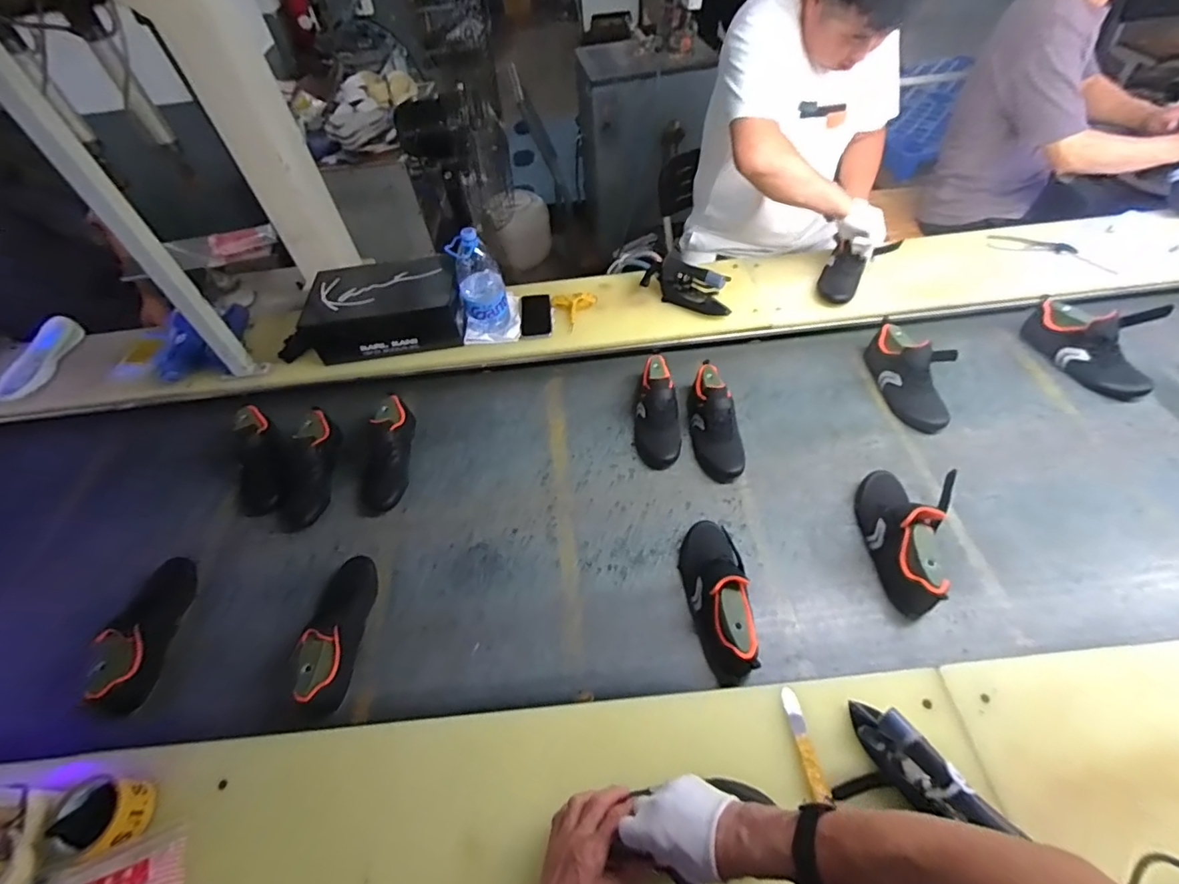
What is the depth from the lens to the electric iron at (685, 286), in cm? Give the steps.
Edges: (648, 269), (730, 313)
Real span across the line of sight: about 22.2 cm
Span in pixels = sqrt((730 - 648)^2 + (313 - 269)^2) = 93 px
Focal length: about 530 px
Distance from the camera = focal length * real span / span in pixels = 530 * 22.2 / 93 = 126.5 cm
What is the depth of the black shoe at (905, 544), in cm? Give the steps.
Edges: (900, 483), (900, 613)
Real span across the line of sight: about 21.9 cm
Span in pixels = 613 - 483 = 130 px
Distance from the camera = focal length * real span / span in pixels = 530 * 21.9 / 130 = 89.3 cm
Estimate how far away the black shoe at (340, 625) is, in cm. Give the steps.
Edges: (357, 556), (308, 714)
Real span across the line of sight: about 27.2 cm
Span in pixels = sqrt((357 - 308)^2 + (714 - 556)^2) = 165 px
Distance from the camera = focal length * real span / span in pixels = 530 * 27.2 / 165 = 87.4 cm
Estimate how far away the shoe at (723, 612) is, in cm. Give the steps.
Edges: (698, 521), (740, 684)
Real span across the line of sight: about 27.4 cm
Span in pixels = sqrt((740 - 698)^2 + (684 - 521)^2) = 168 px
Distance from the camera = focal length * real span / span in pixels = 530 * 27.4 / 168 = 86.4 cm
